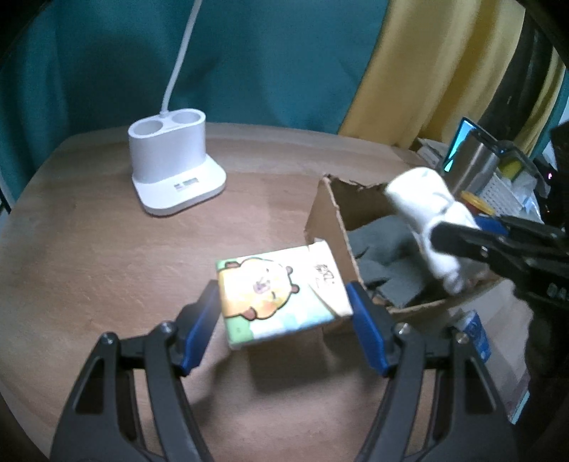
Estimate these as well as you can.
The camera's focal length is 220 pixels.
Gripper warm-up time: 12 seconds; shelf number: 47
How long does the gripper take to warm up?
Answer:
12 seconds
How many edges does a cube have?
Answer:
A cube has twelve edges.
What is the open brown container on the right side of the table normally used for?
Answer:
Storing or carrying things
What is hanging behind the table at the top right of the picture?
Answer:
A yellowish curtain
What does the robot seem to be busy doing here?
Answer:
Handling items around a box
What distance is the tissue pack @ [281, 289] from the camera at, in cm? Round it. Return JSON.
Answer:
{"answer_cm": 10}
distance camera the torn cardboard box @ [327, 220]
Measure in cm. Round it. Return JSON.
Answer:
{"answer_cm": 16}
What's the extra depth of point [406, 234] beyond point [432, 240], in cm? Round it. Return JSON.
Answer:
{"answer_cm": 8}
